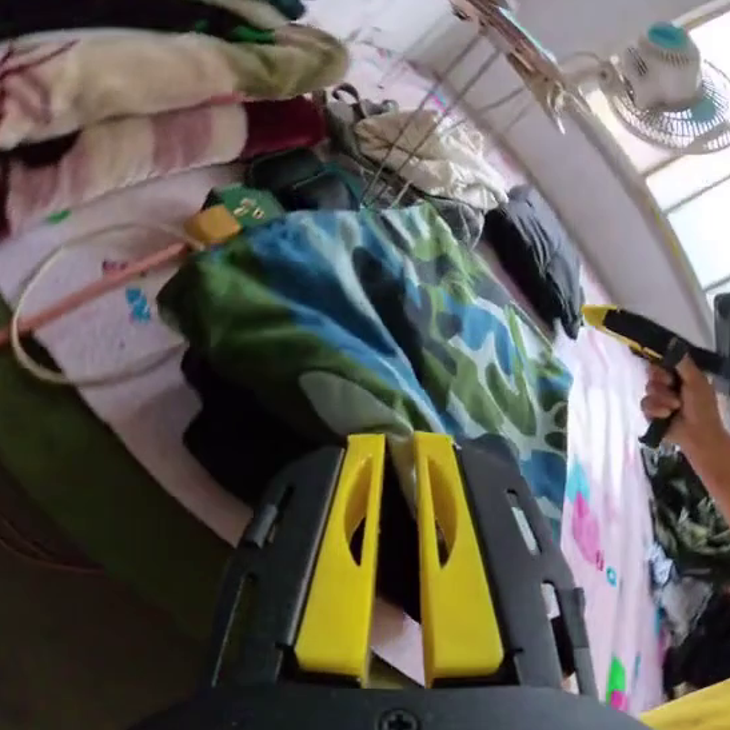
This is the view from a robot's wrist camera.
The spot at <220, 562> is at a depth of 21.9 centimetres.
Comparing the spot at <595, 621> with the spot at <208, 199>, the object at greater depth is the spot at <595, 621>.
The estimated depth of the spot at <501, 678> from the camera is 4.9 centimetres.
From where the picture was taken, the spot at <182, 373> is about 26.4 centimetres away.
